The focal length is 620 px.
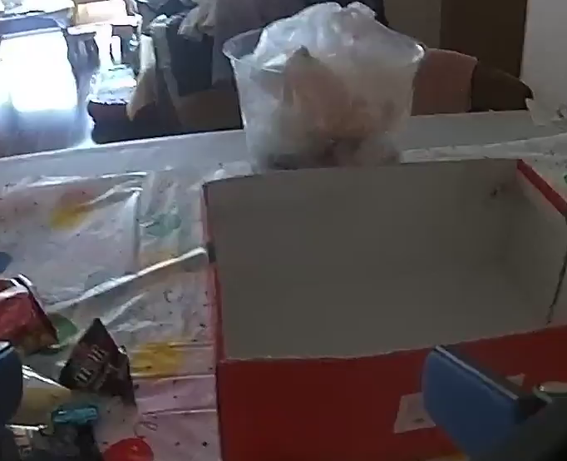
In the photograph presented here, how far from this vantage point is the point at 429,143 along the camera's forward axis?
0.806 metres

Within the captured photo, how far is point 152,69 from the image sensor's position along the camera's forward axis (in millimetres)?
2216

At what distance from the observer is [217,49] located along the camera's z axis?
200.9 centimetres

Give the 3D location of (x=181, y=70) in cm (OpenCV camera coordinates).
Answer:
(-35.1, -55.8, 209.5)

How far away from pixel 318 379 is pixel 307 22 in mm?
430

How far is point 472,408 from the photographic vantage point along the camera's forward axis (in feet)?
0.340

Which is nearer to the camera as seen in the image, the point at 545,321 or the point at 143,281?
the point at 545,321

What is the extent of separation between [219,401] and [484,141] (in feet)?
2.028

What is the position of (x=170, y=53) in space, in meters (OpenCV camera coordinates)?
(-0.385, -0.612, 2.064)

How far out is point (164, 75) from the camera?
2131mm

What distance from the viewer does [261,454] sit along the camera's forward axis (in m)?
0.347

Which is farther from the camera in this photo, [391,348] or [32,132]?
[32,132]

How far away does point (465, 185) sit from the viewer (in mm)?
519

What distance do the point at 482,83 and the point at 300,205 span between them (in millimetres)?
651

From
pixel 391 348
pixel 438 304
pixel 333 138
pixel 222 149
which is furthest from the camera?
pixel 222 149

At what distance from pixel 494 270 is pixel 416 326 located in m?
0.114

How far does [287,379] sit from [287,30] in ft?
1.403

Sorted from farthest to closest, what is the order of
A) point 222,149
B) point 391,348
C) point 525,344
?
1. point 222,149
2. point 391,348
3. point 525,344

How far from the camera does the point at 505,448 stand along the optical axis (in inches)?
2.92

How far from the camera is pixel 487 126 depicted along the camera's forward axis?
85.5 cm

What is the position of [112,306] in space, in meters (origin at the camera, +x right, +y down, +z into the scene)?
(-0.145, 0.066, 0.513)

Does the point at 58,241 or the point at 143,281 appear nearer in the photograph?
the point at 143,281

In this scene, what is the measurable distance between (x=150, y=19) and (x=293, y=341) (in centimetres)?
252.9
